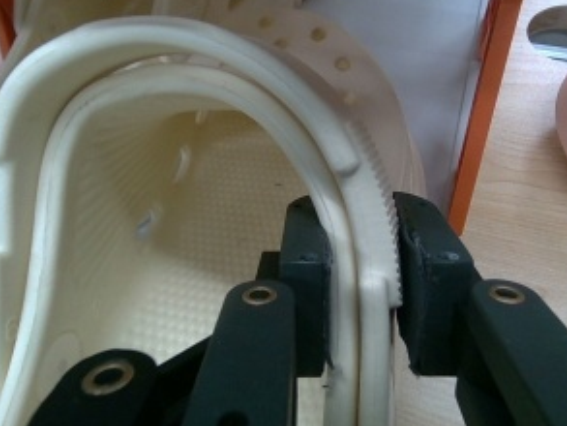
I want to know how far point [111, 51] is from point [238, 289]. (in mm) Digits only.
55

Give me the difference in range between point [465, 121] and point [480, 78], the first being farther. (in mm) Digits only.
55

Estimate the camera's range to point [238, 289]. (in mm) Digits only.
74

